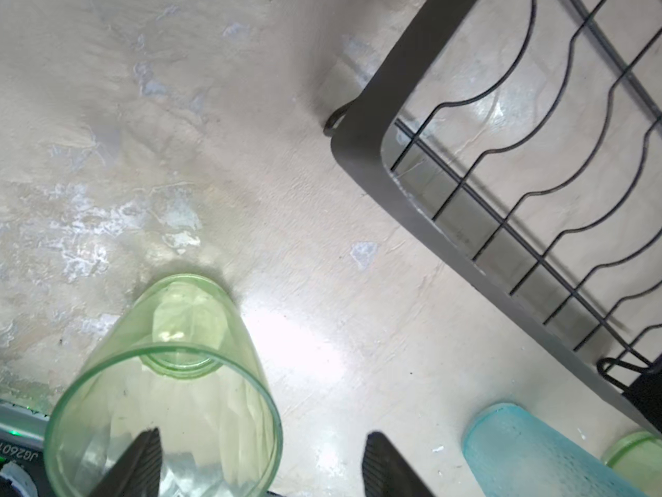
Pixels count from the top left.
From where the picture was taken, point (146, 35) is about 15.2 centimetres away.
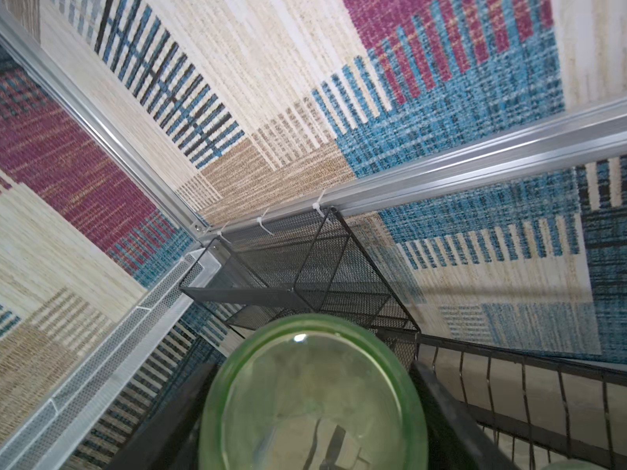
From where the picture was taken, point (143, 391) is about 51.3 centimetres away.
